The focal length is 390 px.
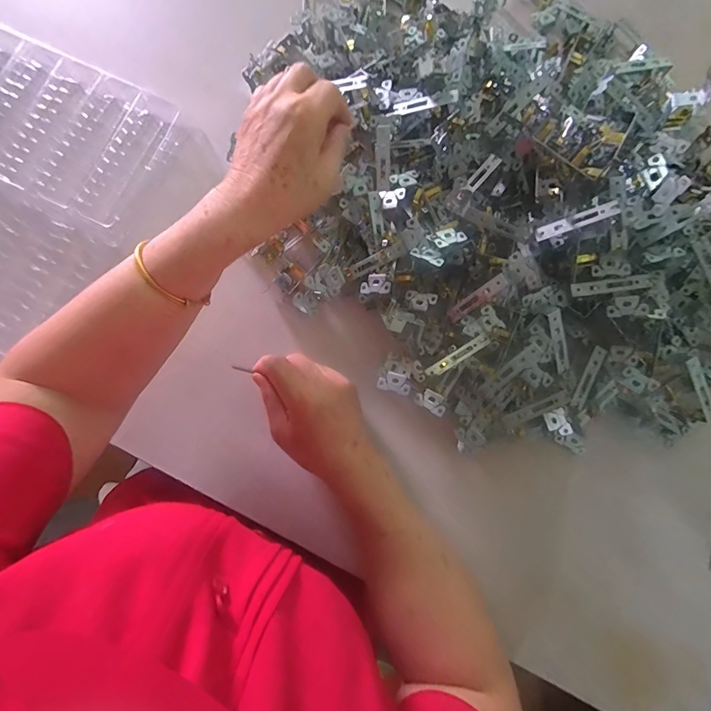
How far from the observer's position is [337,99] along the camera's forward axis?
0.305 metres

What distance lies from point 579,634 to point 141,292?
0.520 metres

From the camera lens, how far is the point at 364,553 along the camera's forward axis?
1.207 ft

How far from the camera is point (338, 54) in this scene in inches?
18.56

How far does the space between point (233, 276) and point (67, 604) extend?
31.2cm

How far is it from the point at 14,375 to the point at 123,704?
0.232 metres

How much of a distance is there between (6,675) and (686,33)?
85.3 centimetres

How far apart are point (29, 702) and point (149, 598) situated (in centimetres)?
5.8

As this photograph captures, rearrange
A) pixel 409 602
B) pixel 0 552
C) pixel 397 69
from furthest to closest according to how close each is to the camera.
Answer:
1. pixel 397 69
2. pixel 409 602
3. pixel 0 552

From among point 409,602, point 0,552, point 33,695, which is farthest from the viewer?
point 409,602

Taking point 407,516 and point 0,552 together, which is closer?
point 0,552

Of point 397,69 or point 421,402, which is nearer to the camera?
point 421,402

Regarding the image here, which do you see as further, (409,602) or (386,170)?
(386,170)

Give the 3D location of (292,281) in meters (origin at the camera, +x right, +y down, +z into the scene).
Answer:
(-0.069, -0.081, 0.424)

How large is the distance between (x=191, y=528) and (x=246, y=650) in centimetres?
8.4

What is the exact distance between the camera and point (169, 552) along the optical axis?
24.7cm

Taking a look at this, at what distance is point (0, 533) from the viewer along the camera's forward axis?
0.759 ft

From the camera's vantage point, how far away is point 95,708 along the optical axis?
0.597 ft

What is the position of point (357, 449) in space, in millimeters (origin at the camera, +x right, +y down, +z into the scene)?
(2, 88, 363)

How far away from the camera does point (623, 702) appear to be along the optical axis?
0.378m

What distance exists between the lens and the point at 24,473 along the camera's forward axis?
0.831 feet

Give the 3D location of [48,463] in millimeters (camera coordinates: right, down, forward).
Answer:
(-218, 77, 275)

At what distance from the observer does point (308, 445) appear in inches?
13.75
